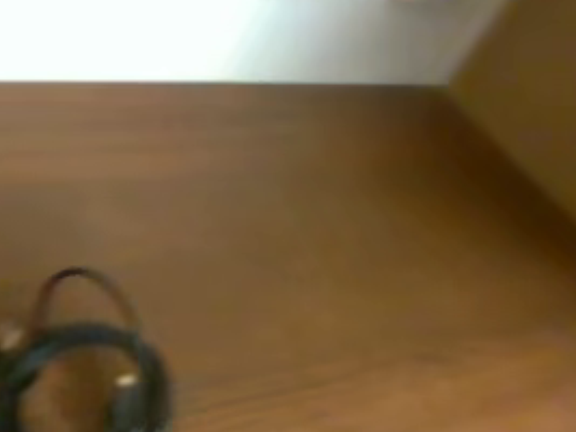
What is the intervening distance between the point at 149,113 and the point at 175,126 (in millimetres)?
32

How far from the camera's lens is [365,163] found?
916 millimetres

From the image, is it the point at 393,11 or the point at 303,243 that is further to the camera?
the point at 393,11

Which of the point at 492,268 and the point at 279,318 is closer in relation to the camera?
the point at 279,318

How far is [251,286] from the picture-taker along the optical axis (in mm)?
655

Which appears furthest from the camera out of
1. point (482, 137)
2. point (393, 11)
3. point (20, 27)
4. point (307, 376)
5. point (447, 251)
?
point (482, 137)

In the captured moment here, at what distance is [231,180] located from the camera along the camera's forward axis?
756 millimetres

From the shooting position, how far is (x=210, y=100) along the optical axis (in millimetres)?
851

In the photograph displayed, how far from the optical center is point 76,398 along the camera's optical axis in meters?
0.479

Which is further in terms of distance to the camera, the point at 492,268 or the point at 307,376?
the point at 492,268

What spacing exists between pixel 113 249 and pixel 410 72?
26.28 inches

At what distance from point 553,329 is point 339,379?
1.082 ft

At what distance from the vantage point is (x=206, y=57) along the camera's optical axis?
0.848 metres

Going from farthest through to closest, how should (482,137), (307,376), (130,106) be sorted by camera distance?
(482,137) → (130,106) → (307,376)

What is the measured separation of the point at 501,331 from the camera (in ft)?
2.611

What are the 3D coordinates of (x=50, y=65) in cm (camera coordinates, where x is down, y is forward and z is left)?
(-16.0, 71.7, 25.0)

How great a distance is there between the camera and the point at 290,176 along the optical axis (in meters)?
0.817

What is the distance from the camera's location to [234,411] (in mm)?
543

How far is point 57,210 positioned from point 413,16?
0.619 meters

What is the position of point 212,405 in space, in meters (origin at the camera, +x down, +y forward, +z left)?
(0.147, 0.538, 0.059)

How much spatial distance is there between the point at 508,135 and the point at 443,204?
0.272 meters

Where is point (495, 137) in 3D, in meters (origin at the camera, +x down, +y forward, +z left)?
(-0.117, 1.154, -0.302)

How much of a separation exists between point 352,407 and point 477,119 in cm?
68.0
